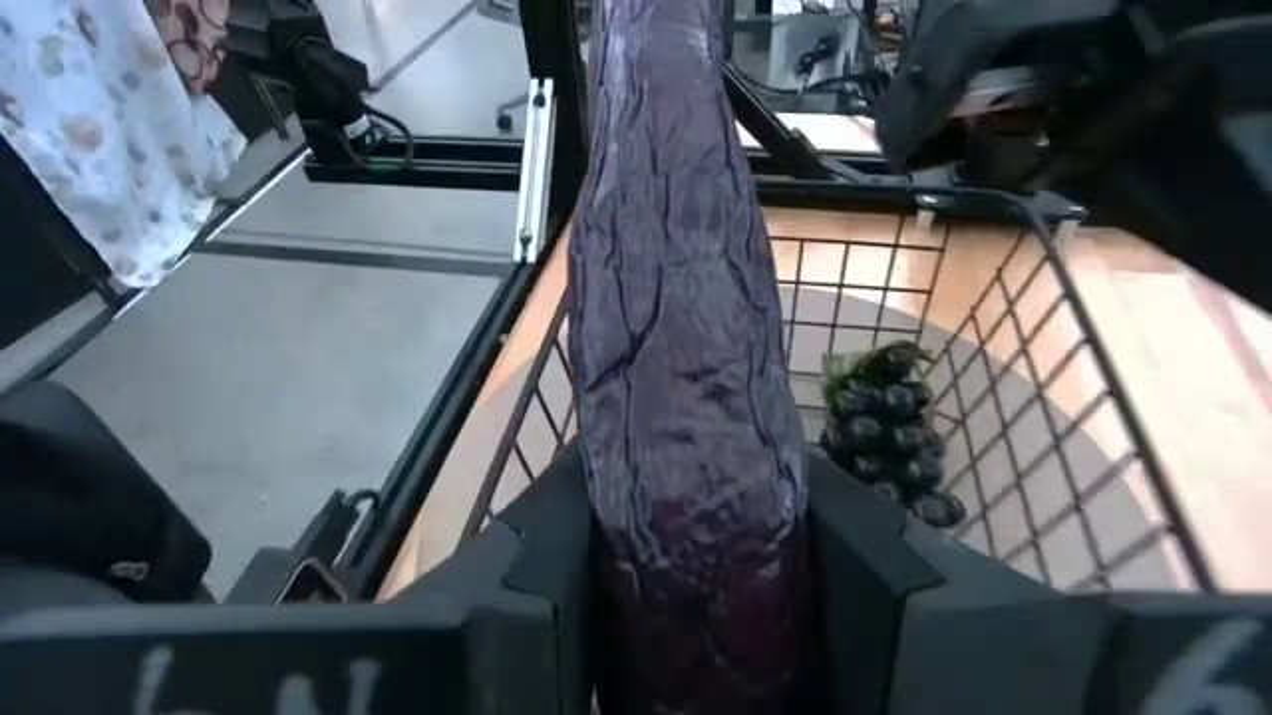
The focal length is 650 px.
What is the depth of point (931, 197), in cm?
52.2
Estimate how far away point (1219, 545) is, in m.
0.317
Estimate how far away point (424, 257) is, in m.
2.084
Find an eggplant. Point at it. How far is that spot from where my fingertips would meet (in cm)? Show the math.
Where the fingertips would meet: at (695, 468), depth ≈ 10.9 cm
Eggplant: at (684, 340), depth ≈ 8.5 cm
Forward = object depth − fingertip depth = 8.5 − 10.9 = -2.4 cm
Right of the fingertips ≈ -0.4 cm
Down from the fingertips ≈ -2.1 cm
Distance = √(forward² + right² + down²) = √((-2.4)² + (-0.4)² + (-2.1)²) = 3.2 cm
